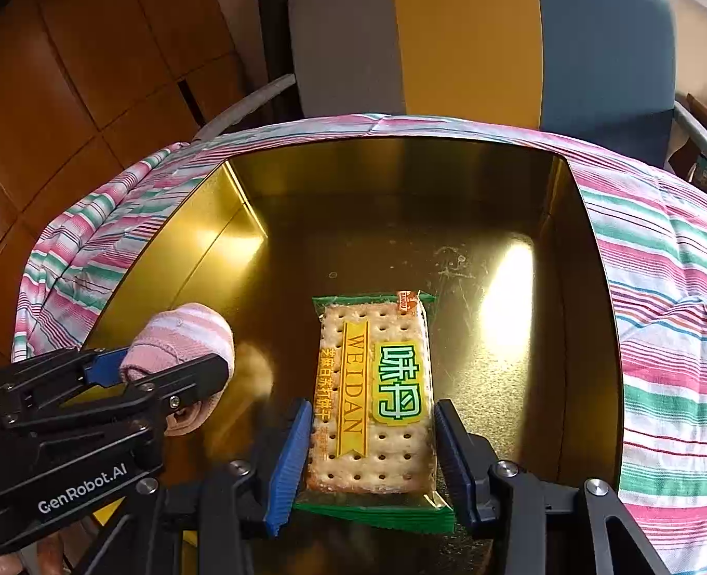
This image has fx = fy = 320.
Please tell me the depth of the gold metal tin at column 594, row 279 as seen from the camera. I need it in centimeters. Return JSON.
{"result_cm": 10.9}
the depth at the Weidan cracker packet at column 376, row 394, in centimeters? Return JSON.
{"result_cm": 11.7}
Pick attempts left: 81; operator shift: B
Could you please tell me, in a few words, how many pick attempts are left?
81 pick attempts
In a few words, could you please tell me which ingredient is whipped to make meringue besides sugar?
Egg whites
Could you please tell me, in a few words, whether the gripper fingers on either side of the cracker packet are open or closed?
Open, with fingers apart
In terms of distance to the camera, which is greater: the surface at column 470, row 187 or the sock at column 184, row 331? Return JSON.
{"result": "surface at column 470, row 187"}
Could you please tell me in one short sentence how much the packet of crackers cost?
I can't tell the price of the crackers from this photo.
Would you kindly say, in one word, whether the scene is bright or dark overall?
Bright
